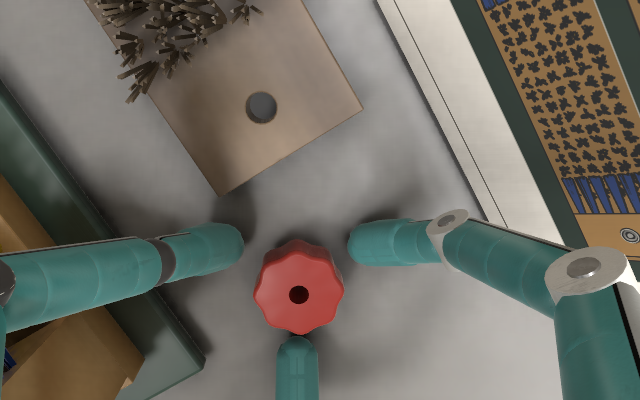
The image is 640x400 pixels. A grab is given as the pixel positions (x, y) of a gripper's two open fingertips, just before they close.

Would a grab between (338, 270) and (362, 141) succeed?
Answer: No

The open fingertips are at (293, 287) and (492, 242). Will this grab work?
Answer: No

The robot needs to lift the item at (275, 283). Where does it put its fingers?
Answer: [[227, 276], [370, 275]]

